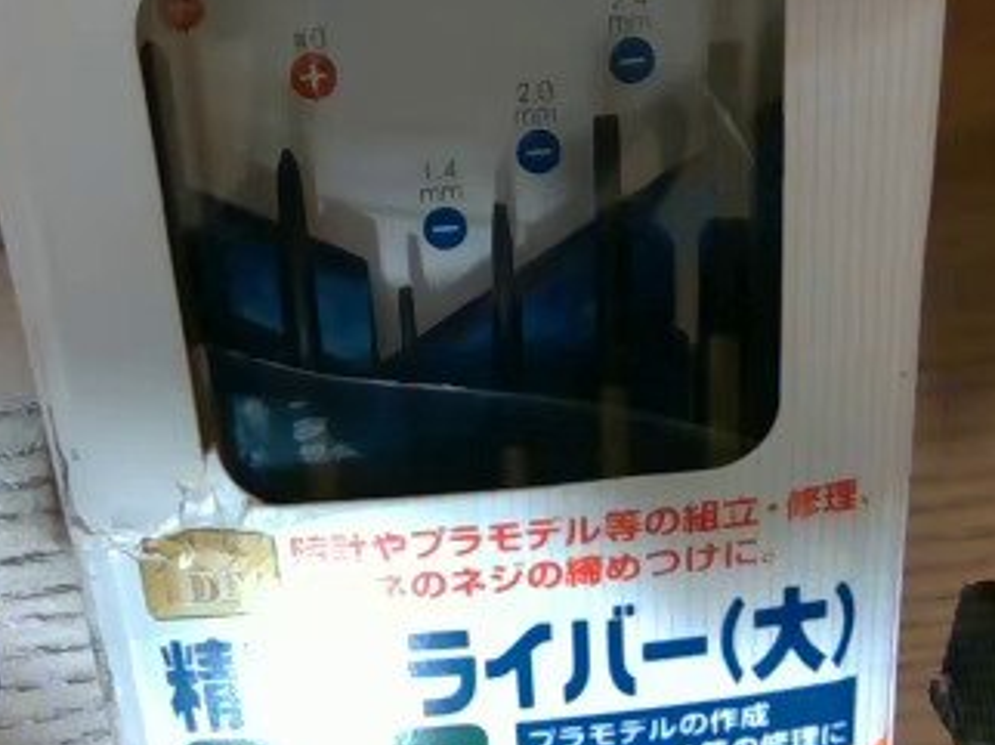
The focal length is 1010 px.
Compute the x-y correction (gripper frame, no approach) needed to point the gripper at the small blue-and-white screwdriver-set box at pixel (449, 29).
Left: 0.001 m, then up: 0.057 m.

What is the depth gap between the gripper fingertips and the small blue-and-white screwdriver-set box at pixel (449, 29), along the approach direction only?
0.016 m.

